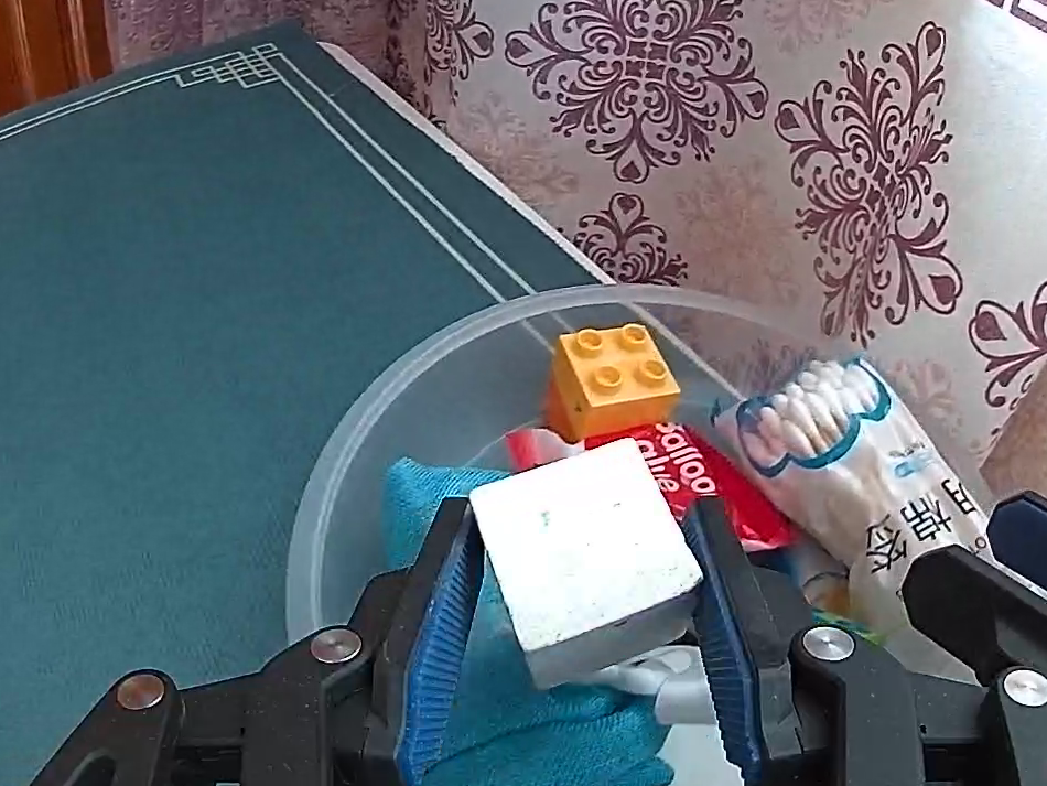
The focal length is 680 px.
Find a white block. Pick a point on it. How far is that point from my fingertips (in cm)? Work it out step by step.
Where the fingertips would meet: at (586, 515), depth ≈ 13.1 cm
White block: at (590, 562), depth ≈ 9.8 cm
Forward = object depth - fingertip depth = 9.8 - 13.1 = -3.3 cm
Right of the fingertips ≈ 0.1 cm
Down from the fingertips ≈ -0.1 cm
Total distance = √(forward² + right² + down²) = √((-3.3)² + 0.1² + (-0.1)²) = 3.3 cm
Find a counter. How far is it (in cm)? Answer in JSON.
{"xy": [33, 336], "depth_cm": 22.6}
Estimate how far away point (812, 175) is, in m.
0.301
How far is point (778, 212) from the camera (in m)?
0.327
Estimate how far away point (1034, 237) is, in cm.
17.2
